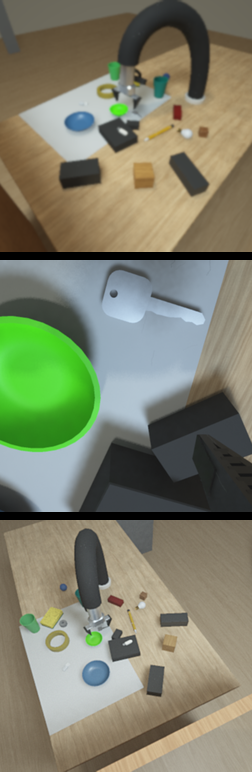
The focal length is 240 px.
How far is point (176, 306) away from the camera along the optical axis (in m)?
0.124

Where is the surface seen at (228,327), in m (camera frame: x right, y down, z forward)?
(0.055, -0.032, 0.134)

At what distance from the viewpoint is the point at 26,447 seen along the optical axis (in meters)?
0.139

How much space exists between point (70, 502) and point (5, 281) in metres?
0.171

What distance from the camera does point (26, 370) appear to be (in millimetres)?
138

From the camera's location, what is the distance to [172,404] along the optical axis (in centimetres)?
15.5

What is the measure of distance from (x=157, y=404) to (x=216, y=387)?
0.121ft

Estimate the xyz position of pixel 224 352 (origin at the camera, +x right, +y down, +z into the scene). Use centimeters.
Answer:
(5.6, -1.9, 14.0)

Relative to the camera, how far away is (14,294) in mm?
122

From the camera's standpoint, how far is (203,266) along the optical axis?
0.119 m

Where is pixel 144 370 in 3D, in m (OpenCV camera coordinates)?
(0.011, -0.009, 0.144)

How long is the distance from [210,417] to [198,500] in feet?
0.184

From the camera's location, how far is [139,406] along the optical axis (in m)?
0.156

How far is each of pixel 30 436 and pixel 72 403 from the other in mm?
33

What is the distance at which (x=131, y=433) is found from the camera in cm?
16.5

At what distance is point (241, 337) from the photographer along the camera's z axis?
136mm
